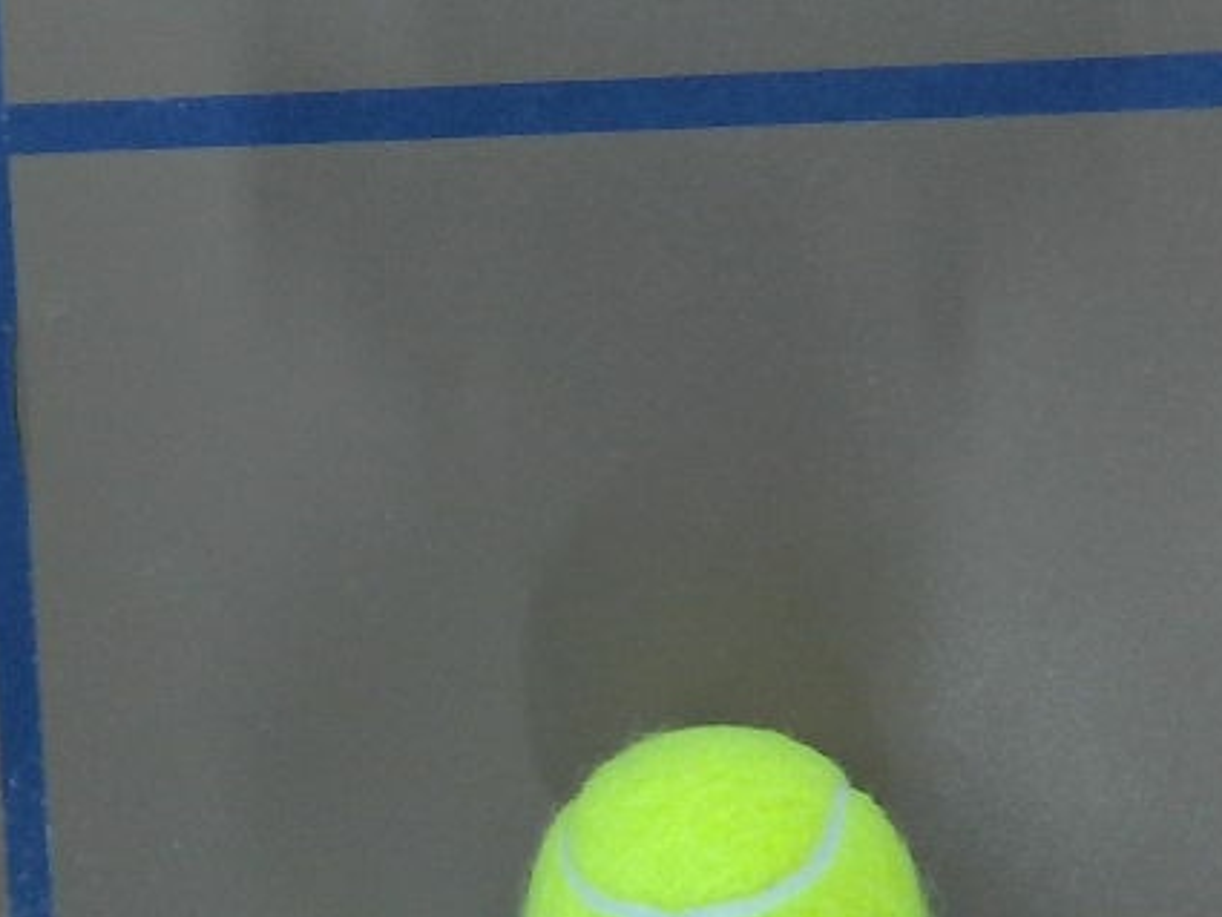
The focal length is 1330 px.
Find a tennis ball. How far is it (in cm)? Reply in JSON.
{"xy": [714, 872], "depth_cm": 20.6}
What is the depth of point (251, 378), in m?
0.264
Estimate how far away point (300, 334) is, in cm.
26.2
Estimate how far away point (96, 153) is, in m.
0.263
